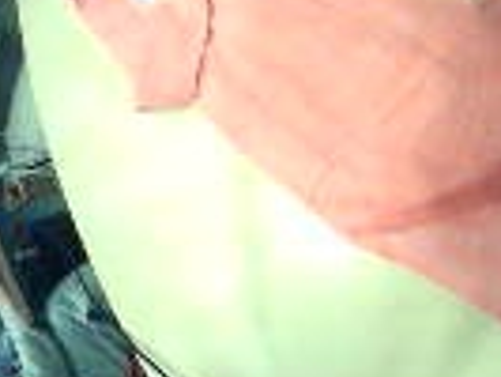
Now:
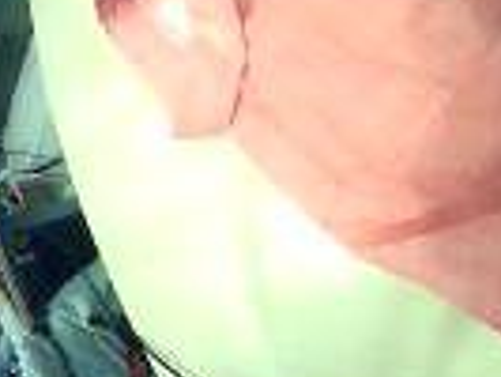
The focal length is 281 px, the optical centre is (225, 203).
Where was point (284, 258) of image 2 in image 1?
[268, 248]
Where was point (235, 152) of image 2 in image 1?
[206, 127]
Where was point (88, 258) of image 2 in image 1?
[82, 253]
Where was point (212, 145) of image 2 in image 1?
[182, 119]
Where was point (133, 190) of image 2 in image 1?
[112, 177]
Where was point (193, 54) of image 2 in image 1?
[157, 20]
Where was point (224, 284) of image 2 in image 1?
[206, 278]
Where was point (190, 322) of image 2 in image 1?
[174, 318]
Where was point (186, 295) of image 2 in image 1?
[169, 290]
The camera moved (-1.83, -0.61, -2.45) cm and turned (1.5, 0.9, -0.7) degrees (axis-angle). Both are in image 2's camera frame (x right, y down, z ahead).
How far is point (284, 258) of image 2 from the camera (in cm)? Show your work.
Same point in image 1: (268, 248)
Lens distortion: small
With the camera's turn undone = (268, 248) rotated by (-1.5, -0.9, 0.7) degrees = (263, 256)
Parallax in x = 263 − 284 = -21 px
Pixels from centre = 263 − 225 = 38 px
Depth = (focal length × move right − pixels from centre × move ahead) ÷ parallax = (281 × (-1.83) − 38 × (-2.45)) ÷ (-21) = (-514.23 − (-93.1)) ÷ (-21) = -421.13 ÷ (-21) = 20.1 cm
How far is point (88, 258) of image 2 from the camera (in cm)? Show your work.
Same point in image 1: (82, 253)
Lens distortion: too large to triangulate
Depth ≈ 168.1 cm
